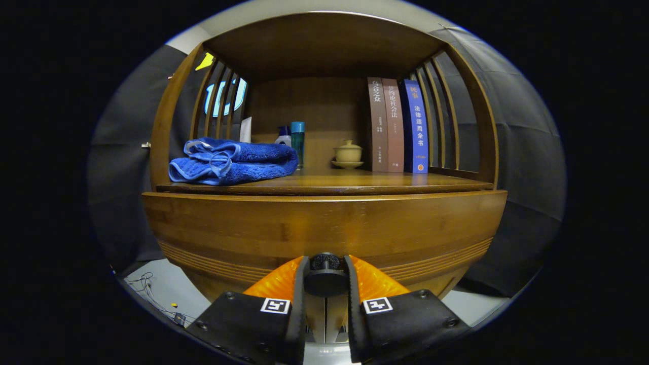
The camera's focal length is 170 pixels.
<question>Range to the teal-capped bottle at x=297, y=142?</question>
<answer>40.5 centimeters</answer>
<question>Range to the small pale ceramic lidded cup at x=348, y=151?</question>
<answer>40.1 centimeters</answer>
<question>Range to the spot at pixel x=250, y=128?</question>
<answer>39.5 centimeters</answer>
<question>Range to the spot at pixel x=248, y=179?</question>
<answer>18.8 centimeters</answer>
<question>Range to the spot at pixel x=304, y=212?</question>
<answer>14.5 centimeters</answer>
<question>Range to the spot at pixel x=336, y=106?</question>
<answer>46.0 centimeters</answer>
